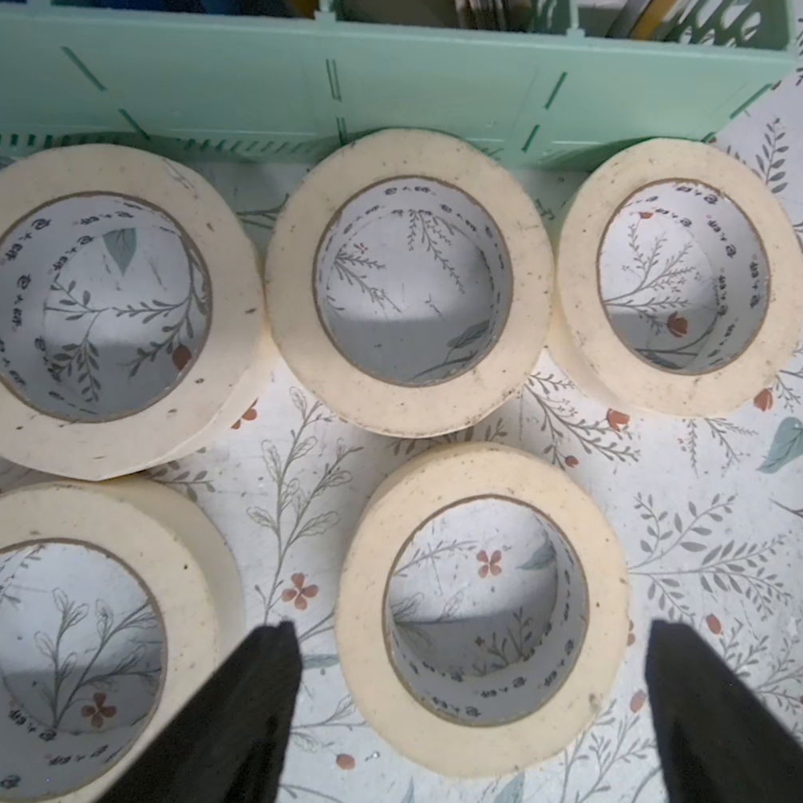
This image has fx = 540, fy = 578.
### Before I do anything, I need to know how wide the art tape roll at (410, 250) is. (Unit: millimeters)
approx. 112 mm

